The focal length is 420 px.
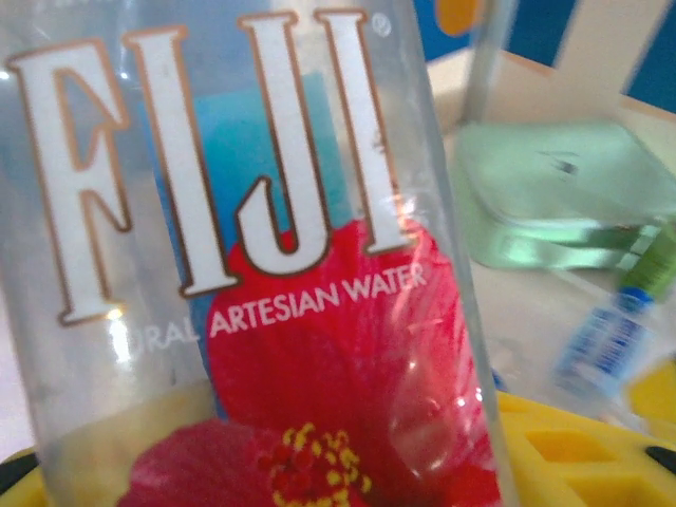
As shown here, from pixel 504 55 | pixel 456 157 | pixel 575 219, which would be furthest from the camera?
pixel 504 55

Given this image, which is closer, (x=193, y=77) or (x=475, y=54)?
(x=193, y=77)

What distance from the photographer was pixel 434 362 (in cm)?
6.1

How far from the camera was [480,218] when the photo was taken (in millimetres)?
520

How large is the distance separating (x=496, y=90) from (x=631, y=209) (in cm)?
36.9

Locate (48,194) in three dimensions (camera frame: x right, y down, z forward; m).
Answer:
(-0.041, -0.008, 0.058)

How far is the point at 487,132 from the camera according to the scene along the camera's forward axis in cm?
60.1

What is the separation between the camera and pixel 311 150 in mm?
62

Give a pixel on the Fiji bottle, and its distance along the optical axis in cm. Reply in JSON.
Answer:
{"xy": [264, 264], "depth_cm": 5.9}

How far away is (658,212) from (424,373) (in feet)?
1.829

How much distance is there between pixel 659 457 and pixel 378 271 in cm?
5.0

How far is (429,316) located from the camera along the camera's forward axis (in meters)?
0.062

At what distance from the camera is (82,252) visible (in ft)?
0.192

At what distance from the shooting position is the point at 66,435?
0.058 meters

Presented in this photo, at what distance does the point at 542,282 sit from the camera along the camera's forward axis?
0.529 m

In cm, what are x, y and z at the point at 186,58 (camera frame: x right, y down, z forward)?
(-2.2, -2.8, 5.9)

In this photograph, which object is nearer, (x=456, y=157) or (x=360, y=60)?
(x=360, y=60)

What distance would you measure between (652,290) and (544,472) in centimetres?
53.8
